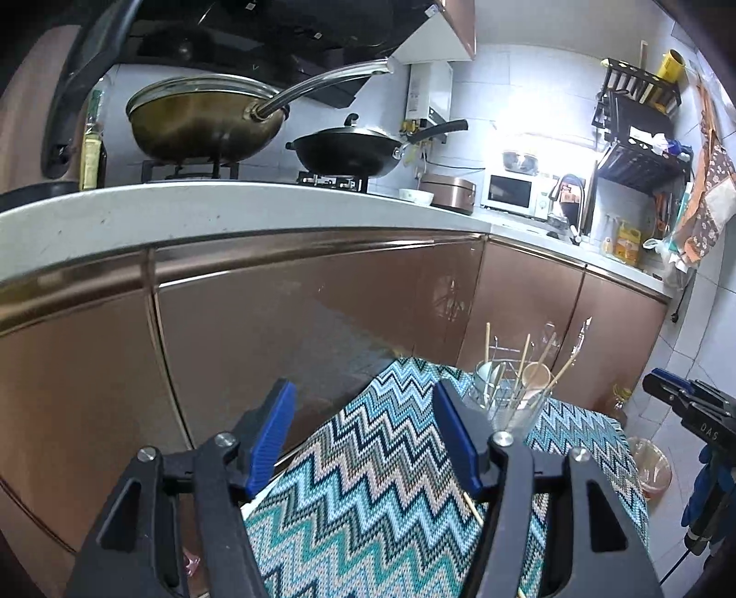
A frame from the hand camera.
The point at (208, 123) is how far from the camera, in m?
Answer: 0.313 meters
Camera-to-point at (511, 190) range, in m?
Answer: 1.378 meters
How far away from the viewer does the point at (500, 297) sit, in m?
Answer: 1.101 meters
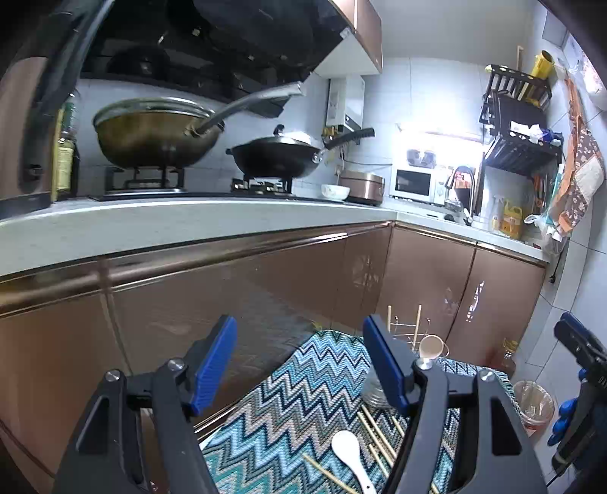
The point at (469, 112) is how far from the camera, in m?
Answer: 1.110 meters
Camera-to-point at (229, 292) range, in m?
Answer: 0.318 meters
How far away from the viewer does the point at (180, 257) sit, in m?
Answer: 0.240 meters
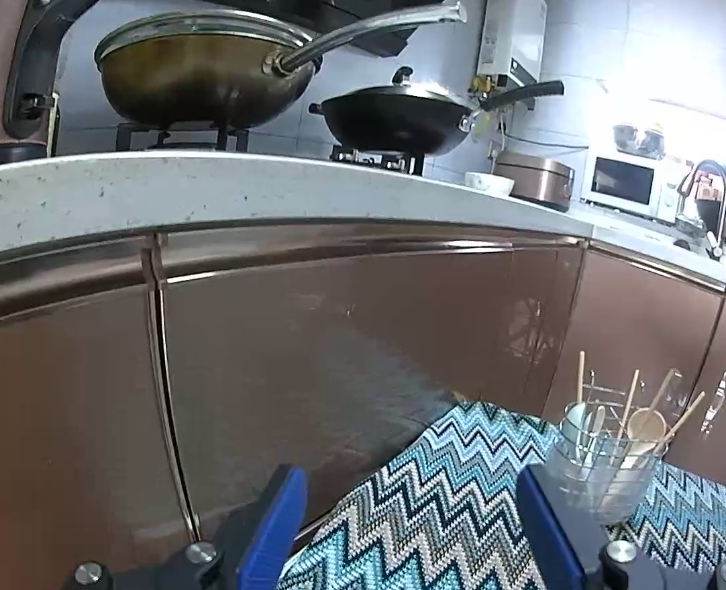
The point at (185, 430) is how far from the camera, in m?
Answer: 0.277 meters
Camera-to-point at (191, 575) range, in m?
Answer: 0.064 meters
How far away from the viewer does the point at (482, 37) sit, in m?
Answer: 1.353 meters
